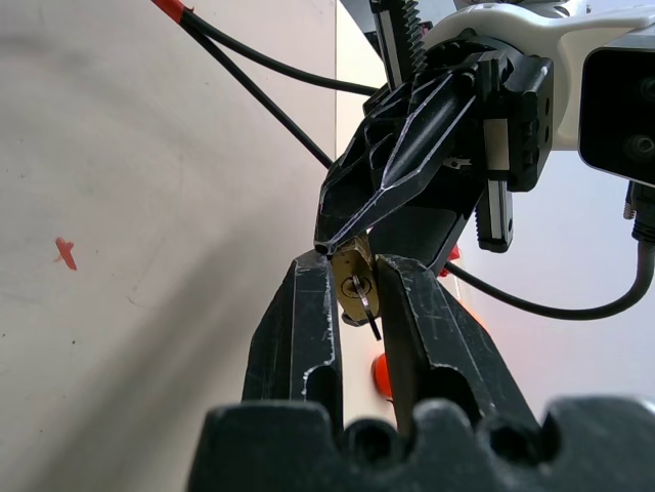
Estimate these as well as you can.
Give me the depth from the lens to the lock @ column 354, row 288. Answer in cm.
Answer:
10 cm
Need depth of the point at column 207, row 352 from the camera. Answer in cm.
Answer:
20 cm
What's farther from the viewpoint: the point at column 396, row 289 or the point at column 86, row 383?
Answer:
the point at column 86, row 383
